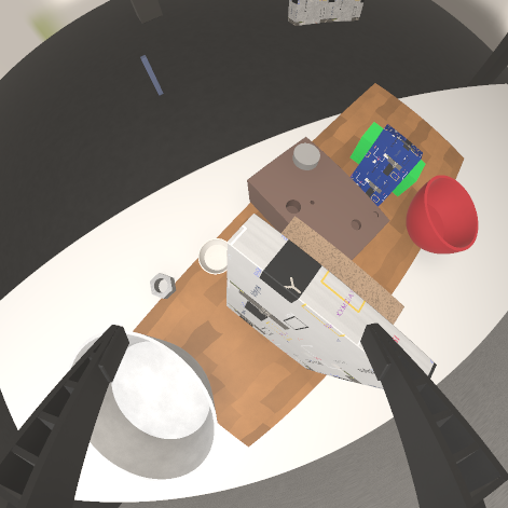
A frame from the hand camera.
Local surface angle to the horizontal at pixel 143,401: 0°
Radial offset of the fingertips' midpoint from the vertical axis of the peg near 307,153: 200 mm
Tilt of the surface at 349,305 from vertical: 78°
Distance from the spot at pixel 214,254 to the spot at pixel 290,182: 144 mm
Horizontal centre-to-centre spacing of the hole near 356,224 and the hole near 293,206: 79 mm
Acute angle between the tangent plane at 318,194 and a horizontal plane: 0°
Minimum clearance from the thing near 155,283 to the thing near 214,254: 45 mm
